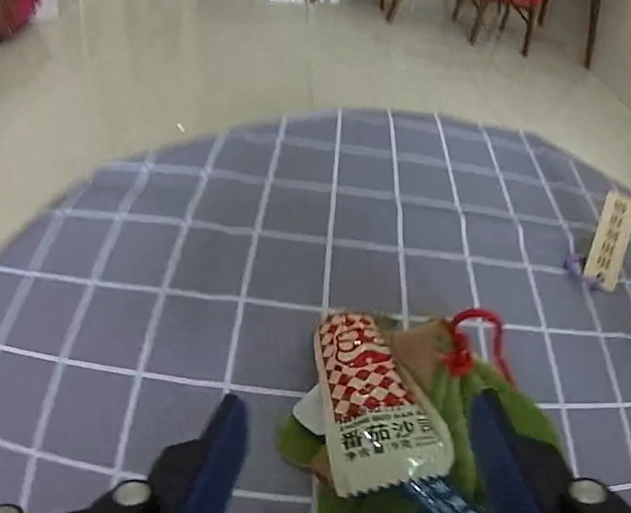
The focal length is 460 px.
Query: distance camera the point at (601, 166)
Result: 166 centimeters
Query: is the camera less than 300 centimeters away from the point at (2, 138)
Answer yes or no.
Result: yes
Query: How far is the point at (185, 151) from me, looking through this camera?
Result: 24 centimeters
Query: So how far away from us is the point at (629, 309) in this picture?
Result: 20 centimeters
